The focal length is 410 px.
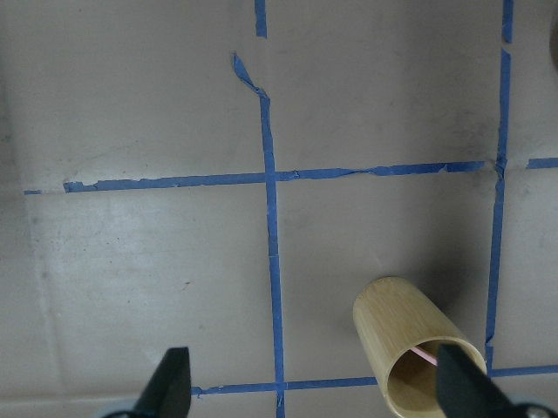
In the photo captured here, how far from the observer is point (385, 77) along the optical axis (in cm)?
39.7

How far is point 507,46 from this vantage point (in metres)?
0.393

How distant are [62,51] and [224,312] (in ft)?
1.003

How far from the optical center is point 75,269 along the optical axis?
428mm

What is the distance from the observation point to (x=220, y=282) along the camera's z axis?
1.425 feet

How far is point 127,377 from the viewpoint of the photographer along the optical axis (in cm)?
45.4

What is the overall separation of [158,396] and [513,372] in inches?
19.03

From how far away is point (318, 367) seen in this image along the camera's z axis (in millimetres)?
457

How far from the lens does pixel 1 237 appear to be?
419mm

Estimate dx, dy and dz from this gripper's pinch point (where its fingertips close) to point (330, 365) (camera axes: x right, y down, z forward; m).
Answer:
(0.045, 0.119, 0.297)

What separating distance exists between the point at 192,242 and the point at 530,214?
0.358 m

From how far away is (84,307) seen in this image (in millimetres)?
437

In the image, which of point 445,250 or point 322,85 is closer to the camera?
point 322,85

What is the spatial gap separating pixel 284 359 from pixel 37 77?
38.5cm

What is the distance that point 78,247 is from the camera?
423 millimetres

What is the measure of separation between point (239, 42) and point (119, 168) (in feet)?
0.563

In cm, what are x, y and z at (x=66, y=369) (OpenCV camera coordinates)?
(-23.9, 17.9, 45.1)

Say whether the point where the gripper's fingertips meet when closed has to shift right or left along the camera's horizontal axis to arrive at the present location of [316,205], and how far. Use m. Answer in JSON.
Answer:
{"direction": "right", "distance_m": 0.025}

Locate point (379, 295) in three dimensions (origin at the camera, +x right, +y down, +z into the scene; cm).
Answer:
(9.9, 8.7, 40.6)

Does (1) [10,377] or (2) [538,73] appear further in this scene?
(1) [10,377]

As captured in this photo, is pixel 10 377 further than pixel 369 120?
Yes

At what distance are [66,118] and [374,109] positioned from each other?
0.303 metres

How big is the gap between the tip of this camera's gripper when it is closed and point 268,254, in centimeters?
27.1

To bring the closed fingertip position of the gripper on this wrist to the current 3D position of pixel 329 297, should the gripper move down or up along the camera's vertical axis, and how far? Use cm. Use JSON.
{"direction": "down", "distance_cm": 3.8}

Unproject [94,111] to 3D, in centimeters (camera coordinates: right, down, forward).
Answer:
(-18.2, -9.6, 39.6)
